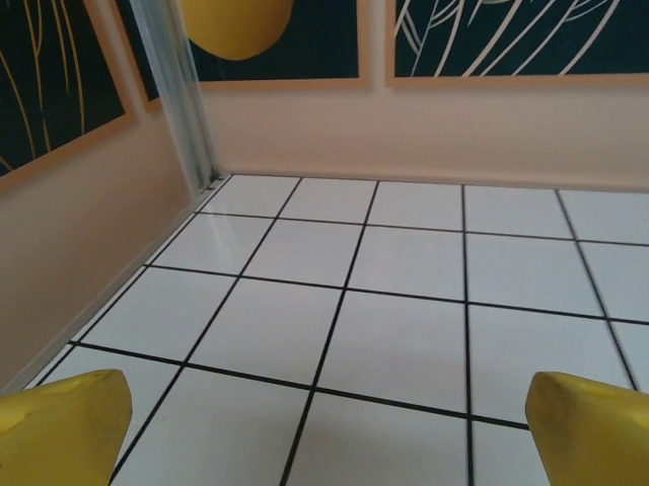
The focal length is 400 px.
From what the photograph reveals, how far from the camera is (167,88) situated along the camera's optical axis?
0.51 m

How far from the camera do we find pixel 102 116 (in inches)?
16.94

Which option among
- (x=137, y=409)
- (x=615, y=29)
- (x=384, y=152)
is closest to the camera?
(x=137, y=409)

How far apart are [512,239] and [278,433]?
276mm

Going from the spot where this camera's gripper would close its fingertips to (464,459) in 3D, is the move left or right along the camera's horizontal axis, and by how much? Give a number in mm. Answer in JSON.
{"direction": "right", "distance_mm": 79}

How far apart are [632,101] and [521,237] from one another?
7.91 inches

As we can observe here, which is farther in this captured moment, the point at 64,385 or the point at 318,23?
the point at 318,23

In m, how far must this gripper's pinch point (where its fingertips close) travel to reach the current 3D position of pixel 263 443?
0.17

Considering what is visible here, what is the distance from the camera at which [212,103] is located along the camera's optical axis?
54.7cm

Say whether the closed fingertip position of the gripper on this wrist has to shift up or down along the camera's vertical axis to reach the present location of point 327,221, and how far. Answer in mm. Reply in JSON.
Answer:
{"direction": "up", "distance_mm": 60}

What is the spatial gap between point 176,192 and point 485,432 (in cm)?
47.5

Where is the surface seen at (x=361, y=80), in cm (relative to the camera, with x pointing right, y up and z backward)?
(4.7, 19.8, -47.9)

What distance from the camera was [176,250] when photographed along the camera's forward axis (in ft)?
1.36

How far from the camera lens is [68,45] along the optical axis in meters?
0.38

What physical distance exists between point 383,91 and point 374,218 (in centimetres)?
16.3

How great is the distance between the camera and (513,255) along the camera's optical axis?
362 millimetres

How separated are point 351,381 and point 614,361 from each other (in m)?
0.18

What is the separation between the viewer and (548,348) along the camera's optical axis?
278 millimetres

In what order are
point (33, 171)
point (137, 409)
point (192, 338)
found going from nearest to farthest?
point (137, 409), point (192, 338), point (33, 171)

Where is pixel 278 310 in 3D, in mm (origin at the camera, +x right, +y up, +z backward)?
(-36, -54, -332)

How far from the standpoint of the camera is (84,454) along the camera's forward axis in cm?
7.8

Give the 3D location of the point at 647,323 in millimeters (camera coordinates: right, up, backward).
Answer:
(235, -57, -288)

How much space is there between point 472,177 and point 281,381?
36.4 centimetres

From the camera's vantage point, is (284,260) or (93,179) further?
(93,179)

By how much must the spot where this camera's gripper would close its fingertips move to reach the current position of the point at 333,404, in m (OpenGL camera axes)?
(0.005, -0.069, -0.165)

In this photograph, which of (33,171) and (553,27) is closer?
(33,171)

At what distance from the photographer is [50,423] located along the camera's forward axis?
69 millimetres
